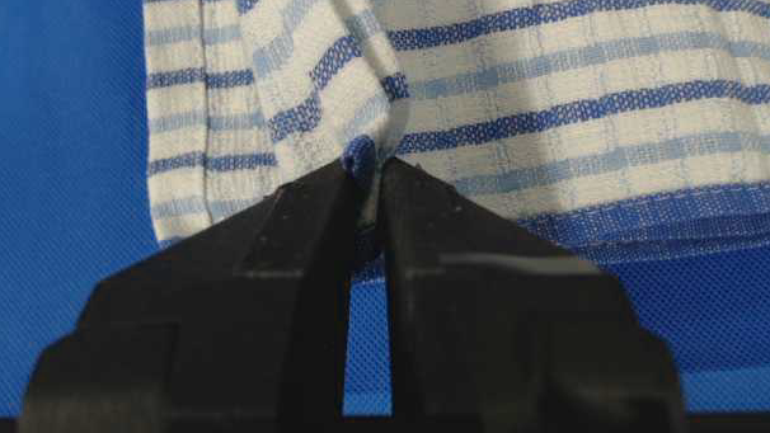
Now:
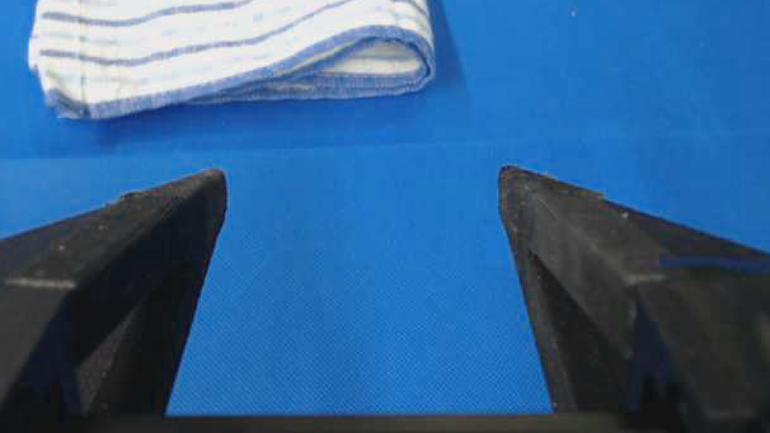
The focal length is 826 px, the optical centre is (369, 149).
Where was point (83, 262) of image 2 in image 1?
on the gripper
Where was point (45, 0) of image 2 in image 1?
[151, 97]
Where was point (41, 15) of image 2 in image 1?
[151, 132]
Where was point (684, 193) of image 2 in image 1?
out of view
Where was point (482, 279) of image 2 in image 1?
out of view
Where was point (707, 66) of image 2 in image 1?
out of view
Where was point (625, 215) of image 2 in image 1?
on the gripper
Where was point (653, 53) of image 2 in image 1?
out of view
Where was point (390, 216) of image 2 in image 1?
out of view
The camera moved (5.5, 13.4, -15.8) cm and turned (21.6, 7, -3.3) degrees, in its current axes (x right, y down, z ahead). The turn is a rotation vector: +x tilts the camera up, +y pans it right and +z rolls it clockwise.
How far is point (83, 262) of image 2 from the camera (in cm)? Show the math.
In image 1: it moves with the camera, so can't triangulate
Estimated depth ≈ 9.2 cm
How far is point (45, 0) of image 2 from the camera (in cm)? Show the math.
In image 1: (151, 97)
Lens distortion: small
With the camera's turn undone = (151, 97) rotated by (-21.6, -7, 3.3) degrees = (19, 405)
Disparity in y = 405 − 0 = 405 px
Pixels from centre = 405 − 149 = 256 px
Depth = (focal length × move down − pixels from centre × move ahead) / disparity = (826 × 13.4 − 256 × (-15.8)) / 405 = (11068.4 − (-4044.8)) / 405 = 15113.2 / 405 = 37.3 cm
